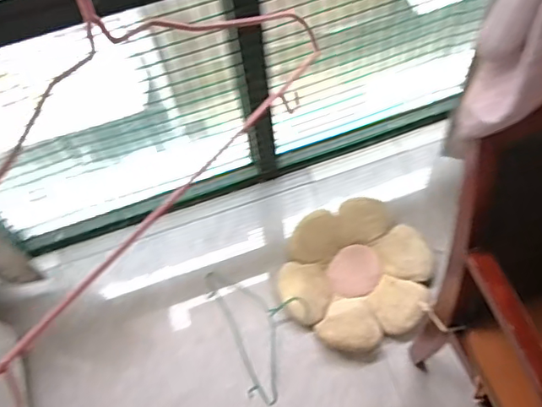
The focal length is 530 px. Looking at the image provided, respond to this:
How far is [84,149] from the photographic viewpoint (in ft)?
4.03

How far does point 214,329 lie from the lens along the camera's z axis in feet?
4.65

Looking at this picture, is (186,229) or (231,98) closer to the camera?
(231,98)

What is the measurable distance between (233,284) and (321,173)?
43.9 centimetres

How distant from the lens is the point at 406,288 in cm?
139.7

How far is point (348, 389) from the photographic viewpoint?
4.400 ft

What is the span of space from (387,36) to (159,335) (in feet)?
3.17

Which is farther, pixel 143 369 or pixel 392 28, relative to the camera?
pixel 143 369

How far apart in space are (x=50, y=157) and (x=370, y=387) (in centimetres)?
96.1

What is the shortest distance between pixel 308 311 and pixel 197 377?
337 millimetres

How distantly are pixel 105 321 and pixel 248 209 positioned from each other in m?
0.52

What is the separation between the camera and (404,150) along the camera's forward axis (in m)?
1.64

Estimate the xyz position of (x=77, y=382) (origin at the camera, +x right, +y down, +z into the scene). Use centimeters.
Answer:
(-50.4, 46.5, 137.9)

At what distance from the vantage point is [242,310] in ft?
4.65

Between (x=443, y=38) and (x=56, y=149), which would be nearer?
(x=56, y=149)

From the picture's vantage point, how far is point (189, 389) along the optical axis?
1.37m

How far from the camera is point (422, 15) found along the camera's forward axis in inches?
47.71

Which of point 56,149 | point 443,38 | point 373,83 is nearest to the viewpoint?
point 56,149

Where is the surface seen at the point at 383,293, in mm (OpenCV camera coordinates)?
(296, 236, 1391)

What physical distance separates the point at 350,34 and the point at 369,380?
0.85 metres

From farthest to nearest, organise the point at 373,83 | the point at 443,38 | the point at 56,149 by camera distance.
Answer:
the point at 373,83 > the point at 443,38 > the point at 56,149

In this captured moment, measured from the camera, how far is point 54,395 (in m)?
1.36

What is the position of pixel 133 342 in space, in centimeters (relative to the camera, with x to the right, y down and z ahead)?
(-37.0, 37.5, 143.0)
